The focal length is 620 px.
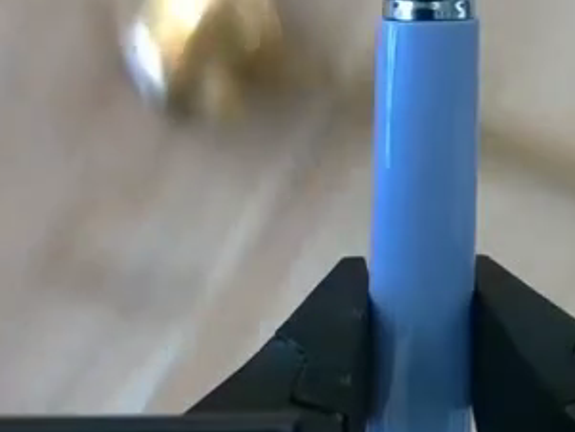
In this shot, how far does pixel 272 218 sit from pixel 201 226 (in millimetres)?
18

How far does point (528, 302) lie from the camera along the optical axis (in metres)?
0.082

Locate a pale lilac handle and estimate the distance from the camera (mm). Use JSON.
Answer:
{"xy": [423, 119], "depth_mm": 78}

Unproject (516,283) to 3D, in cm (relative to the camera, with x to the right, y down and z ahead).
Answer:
(3.4, 1.0, 8.9)

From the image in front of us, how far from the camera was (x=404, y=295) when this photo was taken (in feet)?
0.263

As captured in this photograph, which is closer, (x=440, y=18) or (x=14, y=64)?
(x=440, y=18)

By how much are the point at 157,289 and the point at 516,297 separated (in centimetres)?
10.3

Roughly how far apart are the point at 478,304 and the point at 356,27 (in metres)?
0.085

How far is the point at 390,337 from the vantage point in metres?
0.081

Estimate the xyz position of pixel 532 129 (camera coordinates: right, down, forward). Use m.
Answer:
(0.063, -0.022, 0.153)

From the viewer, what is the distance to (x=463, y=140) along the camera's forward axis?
0.079 metres

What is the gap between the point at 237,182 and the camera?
0.510 ft

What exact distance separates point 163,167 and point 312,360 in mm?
95

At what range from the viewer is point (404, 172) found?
0.079m

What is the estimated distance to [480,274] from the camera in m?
0.093

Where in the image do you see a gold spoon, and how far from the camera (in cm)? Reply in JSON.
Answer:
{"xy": [203, 14], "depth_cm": 14.3}

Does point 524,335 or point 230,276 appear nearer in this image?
point 524,335

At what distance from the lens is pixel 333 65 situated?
147 millimetres
